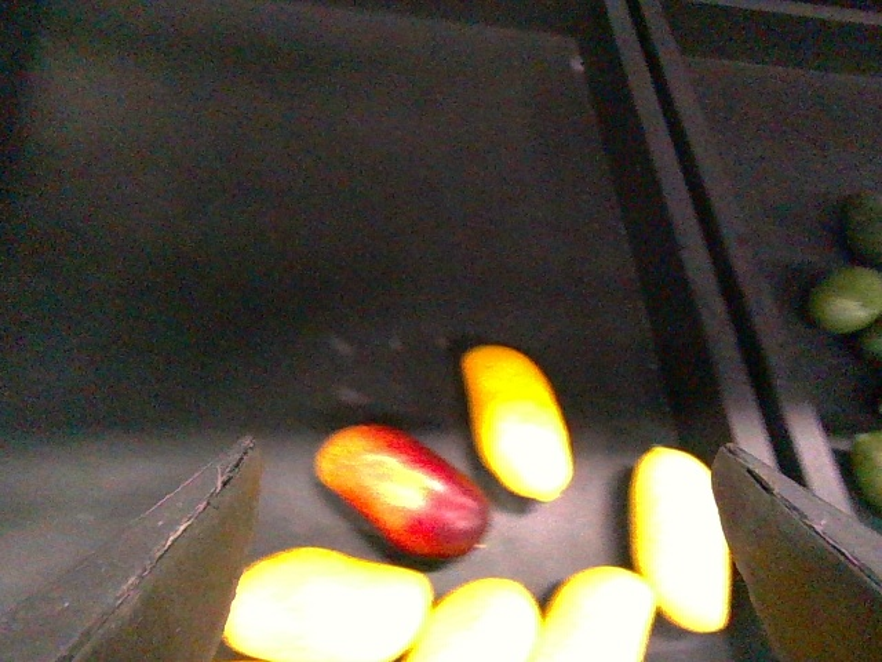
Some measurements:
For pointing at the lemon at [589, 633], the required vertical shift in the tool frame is down.
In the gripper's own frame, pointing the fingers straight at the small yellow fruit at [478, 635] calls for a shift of 1.2 cm right and 22.3 cm down.
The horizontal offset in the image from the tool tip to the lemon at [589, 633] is 7.7 cm right.
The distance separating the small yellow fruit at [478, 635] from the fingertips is 24.6 cm.
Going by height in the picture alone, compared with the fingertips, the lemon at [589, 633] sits lower.
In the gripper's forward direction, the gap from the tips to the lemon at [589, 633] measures 11.3 cm.
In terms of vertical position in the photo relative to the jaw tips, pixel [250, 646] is further down.
